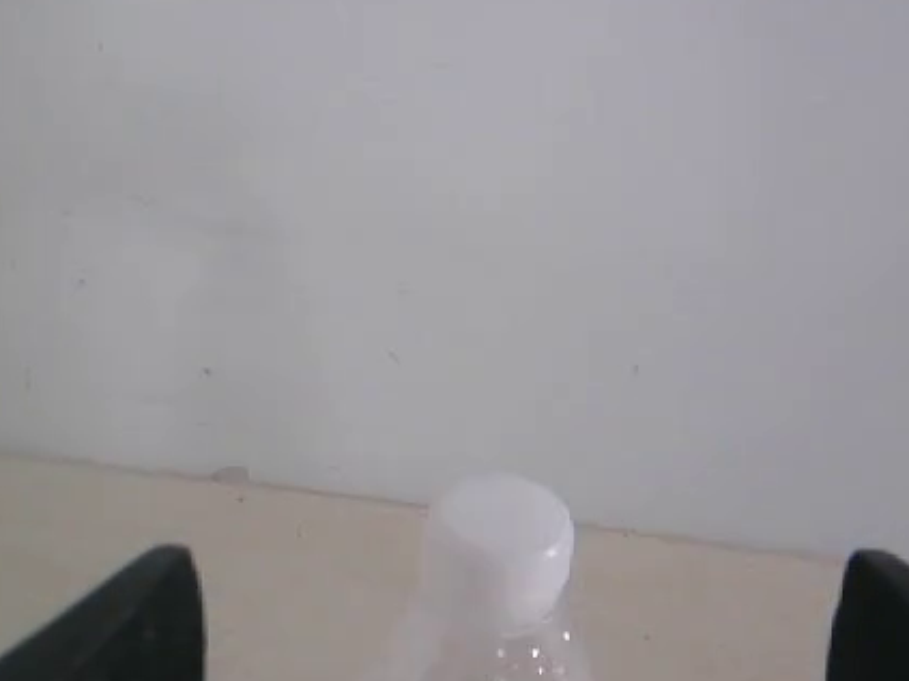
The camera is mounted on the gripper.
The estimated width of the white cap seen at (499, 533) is 3.2 cm.
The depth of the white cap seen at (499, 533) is 22.6 cm.
